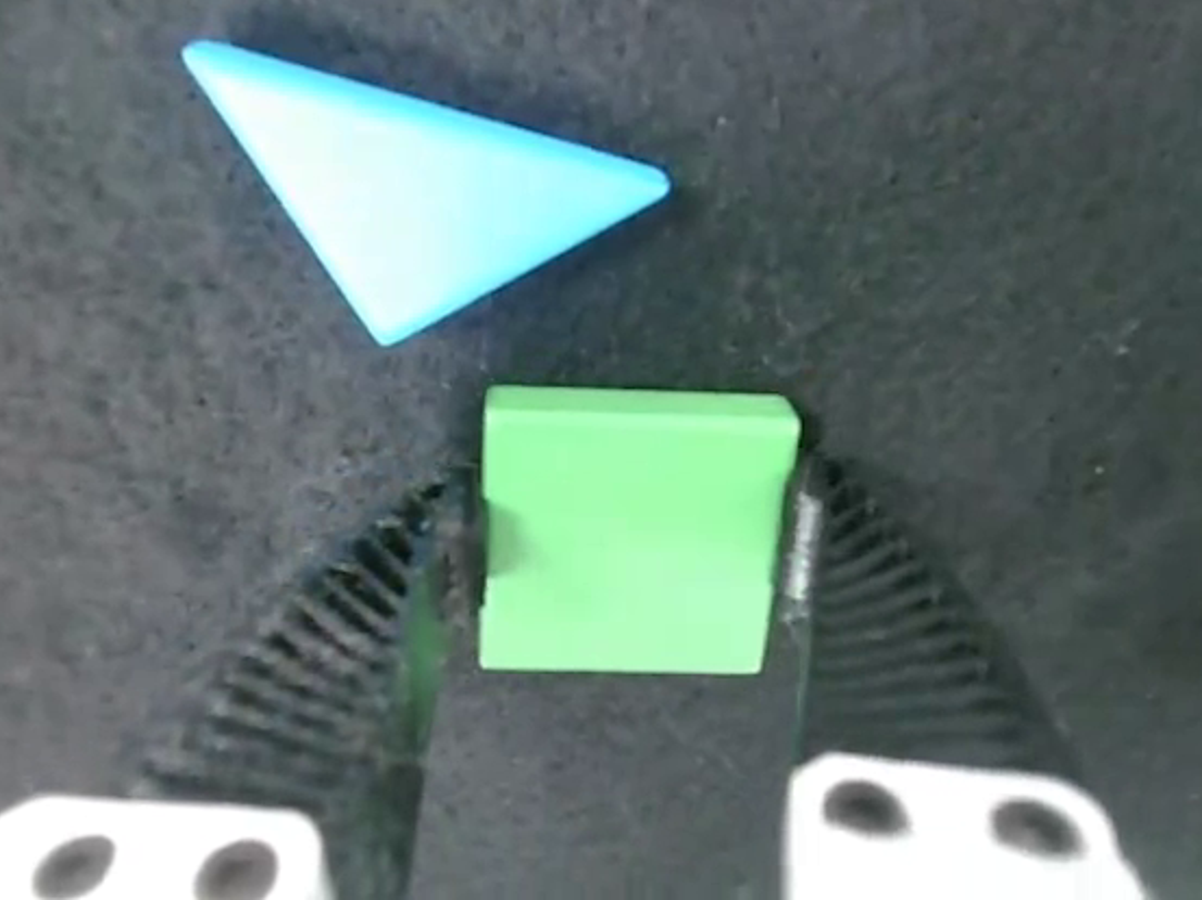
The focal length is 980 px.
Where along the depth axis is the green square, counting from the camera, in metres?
0.114
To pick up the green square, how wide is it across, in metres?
0.033
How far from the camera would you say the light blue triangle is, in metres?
0.097
